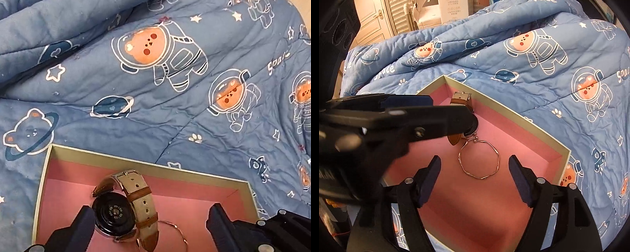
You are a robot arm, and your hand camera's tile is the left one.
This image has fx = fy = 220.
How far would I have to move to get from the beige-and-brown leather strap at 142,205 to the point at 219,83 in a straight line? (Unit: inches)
8.4 inches

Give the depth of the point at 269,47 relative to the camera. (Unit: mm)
282 millimeters

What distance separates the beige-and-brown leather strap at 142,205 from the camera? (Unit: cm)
13.2 centimeters

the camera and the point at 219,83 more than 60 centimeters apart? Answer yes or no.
no

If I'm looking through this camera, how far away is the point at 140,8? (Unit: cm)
28.2 centimeters

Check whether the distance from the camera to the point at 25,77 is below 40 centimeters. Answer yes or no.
yes

